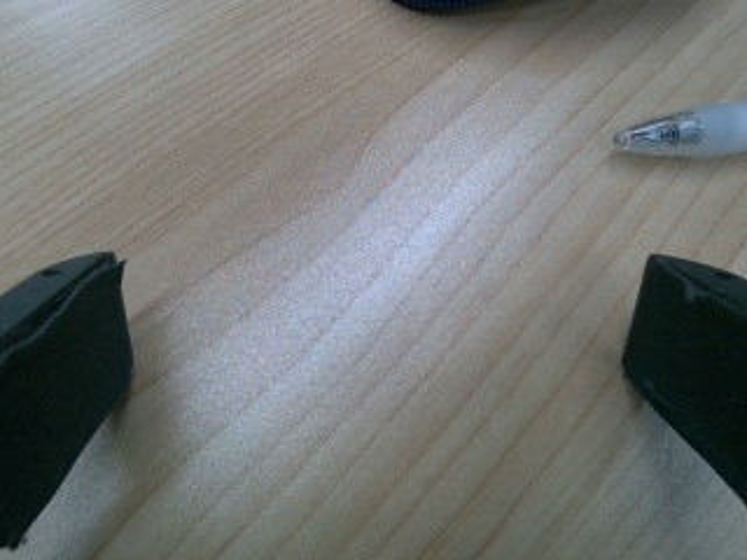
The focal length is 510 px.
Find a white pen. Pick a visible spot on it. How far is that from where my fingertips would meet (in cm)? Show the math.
Where the fingertips would meet: pixel (388, 313), depth ≈ 11.4 cm
White pen: pixel (722, 129), depth ≈ 10.8 cm
Ahead = object depth − fingertip depth = 10.8 − 11.4 = -0.6 cm
Right of the fingertips ≈ 7.2 cm
Down from the fingertips ≈ -4.0 cm
Distance = √(ahead² + right² + down²) = √((-0.6)² + 7.2² + (-4.0)²) = 8.3 cm
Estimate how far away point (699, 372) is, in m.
0.072
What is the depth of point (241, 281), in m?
0.102
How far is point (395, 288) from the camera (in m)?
0.102
